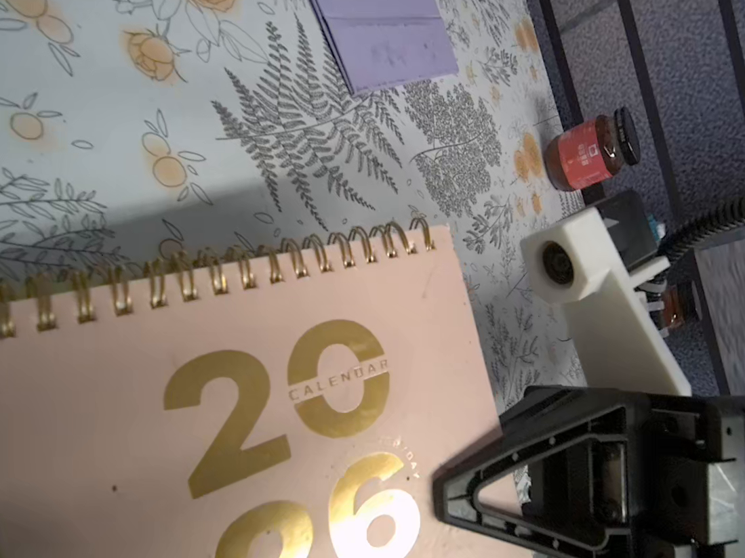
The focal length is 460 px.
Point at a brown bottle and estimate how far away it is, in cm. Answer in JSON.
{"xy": [595, 149], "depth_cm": 47.5}
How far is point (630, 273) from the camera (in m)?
0.190
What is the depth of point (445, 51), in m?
0.363
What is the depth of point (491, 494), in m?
0.173
